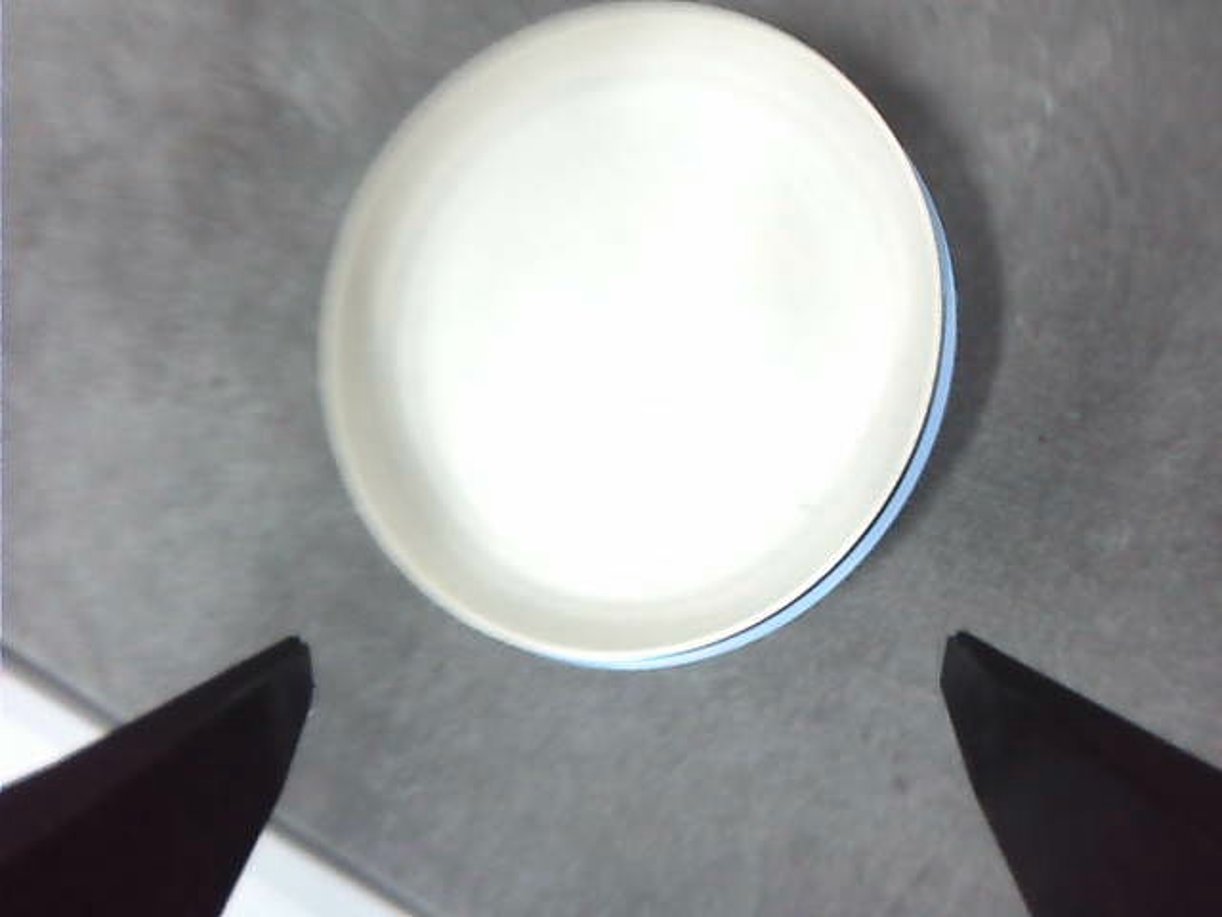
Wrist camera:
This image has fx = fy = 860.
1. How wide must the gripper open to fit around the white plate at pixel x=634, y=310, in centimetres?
Around 20.7 cm, I'd say.
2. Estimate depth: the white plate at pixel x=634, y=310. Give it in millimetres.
I'd say 294 mm.
